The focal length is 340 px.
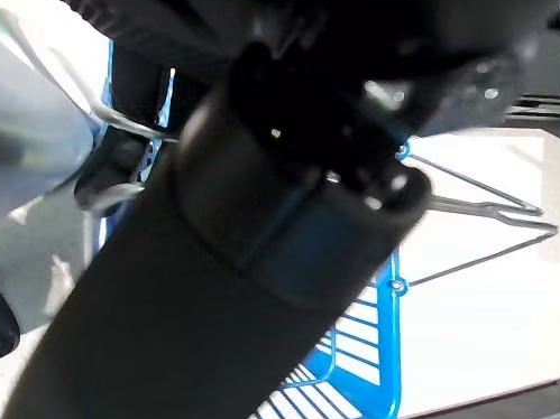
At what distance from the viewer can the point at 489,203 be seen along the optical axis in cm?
62.3

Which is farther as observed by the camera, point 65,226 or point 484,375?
point 484,375

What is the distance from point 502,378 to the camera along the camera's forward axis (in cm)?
68.8

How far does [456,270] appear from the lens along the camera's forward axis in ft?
2.027

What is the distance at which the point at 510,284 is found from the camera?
661 mm

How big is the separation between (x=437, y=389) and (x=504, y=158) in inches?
17.25

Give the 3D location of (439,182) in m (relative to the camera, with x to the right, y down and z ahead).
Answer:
(0.268, -0.046, 0.584)

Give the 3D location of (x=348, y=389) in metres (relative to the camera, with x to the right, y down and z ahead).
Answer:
(0.064, 0.171, 0.325)

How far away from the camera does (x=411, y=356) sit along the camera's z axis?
610mm

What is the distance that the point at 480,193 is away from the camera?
0.614 metres

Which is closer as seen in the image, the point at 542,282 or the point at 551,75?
the point at 551,75

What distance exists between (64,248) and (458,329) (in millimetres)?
675

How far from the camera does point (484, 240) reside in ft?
2.063

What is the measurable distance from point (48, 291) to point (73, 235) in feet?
0.286

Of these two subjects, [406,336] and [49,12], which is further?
[406,336]

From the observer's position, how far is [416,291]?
0.596 m

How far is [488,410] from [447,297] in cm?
25.4

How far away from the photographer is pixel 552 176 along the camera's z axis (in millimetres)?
663

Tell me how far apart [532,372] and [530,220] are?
1.063ft

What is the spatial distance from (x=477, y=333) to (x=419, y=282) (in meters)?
0.175

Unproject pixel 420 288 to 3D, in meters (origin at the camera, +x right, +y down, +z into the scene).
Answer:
(0.242, 0.138, 0.599)
